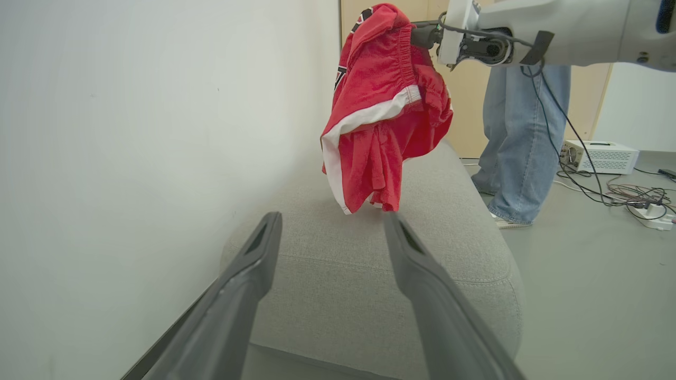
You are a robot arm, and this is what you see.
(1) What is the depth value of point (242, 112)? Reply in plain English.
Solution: Seen from the camera, point (242, 112) lies at a depth of 90.5 cm.
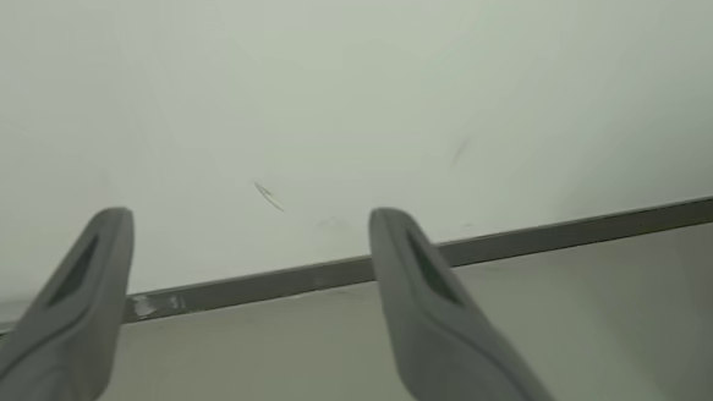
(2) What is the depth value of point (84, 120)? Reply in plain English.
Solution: Seen from the camera, point (84, 120) lies at a depth of 74.4 cm.
